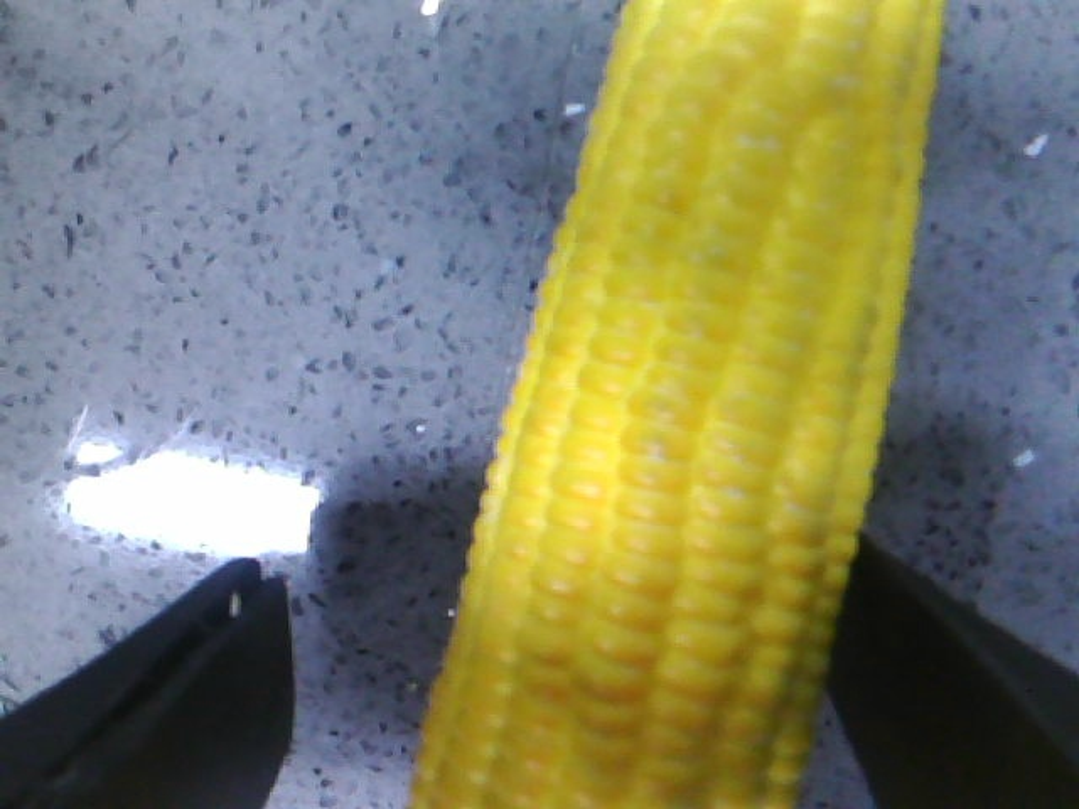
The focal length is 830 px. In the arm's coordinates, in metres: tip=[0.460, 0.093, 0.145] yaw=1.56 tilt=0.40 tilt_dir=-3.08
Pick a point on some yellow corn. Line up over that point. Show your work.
Yellow corn: pixel (676, 496)
Spot straight below the gripper: (555, 612)
Error right in the picture ≈ 0.015 m
Error up in the picture ≈ 0.018 m
Picture right, in the arm's axes = (cos(yaw), sin(yaw)) = (cos(1.56), sin(1.56)) = (0.011, 1.000)
Picture up, in the arm's axes = (-sin(yaw), cos(yaw)) = (-1.000, 0.011)
Move = error right * picture right + error up * picture up = 0.015 * (0.011, 1.000) + 0.018 * (-1.000, 0.011) = (-0.018, 0.015) m
Goal = tip + move = (0.460, 0.093) + (-0.018, 0.015) = (0.442, 0.108) m
Distance to move = sqrt((-0.018)^2 + 0.015^2) = 0.023 m
Lined up to begin with (within 0.02 m)? 0.023 >= 0.02, so no
